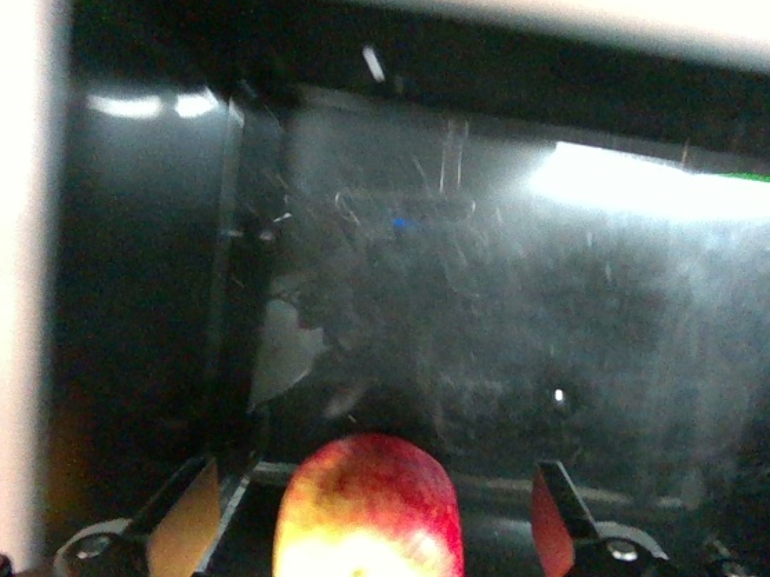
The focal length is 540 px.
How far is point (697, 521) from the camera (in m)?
0.238
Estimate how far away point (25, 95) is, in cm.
12.1
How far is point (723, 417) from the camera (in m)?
0.230
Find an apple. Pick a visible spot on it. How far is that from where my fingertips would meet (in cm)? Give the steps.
Where the fingertips would meet: at (375, 491), depth: about 16.4 cm
Apple: at (369, 537), depth: about 17.0 cm
Forward = object depth - fingertip depth = 17.0 - 16.4 = 0.6 cm
Right of the fingertips: about -0.2 cm
Down from the fingertips: about 1.7 cm
Straight-line distance = sqrt(forward^2 + right^2 + down^2) = sqrt(0.6^2 + (-0.2)^2 + 1.7^2) = 1.8 cm
